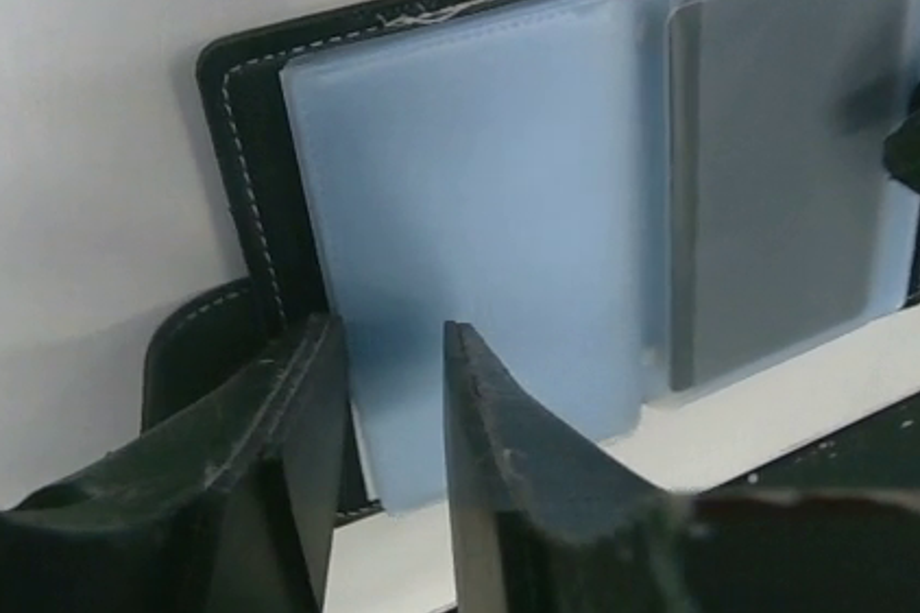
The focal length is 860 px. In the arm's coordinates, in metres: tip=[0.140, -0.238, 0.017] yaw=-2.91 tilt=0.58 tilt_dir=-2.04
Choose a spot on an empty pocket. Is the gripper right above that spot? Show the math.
Empty pocket: pixel (471, 230)
Going straight down, the gripper lands at: (387, 329)
Error right in the image ≈ 0.015 m
Error up in the image ≈ 0.017 m
Image right, in the arm's axes = (cos(yaw), sin(yaw)) = (cos(-2.91), sin(-2.91)) = (-0.973, -0.230)
Image up, in the arm's axes = (-sin(yaw), cos(yaw)) = (0.230, -0.973)
Move = error right × image right + error up × image up = 0.015 × (-0.973, -0.230) + 0.017 × (0.230, -0.973) = (-0.011, -0.020) m
Goal = tip + move = (0.140, -0.238) + (-0.011, -0.020) = (0.129, -0.258) m
Length of the move = √((-0.011)² + (-0.020)²) = 0.023 m
Lined up (within 0.02 m)? 0.023 ≥ 0.02, so no
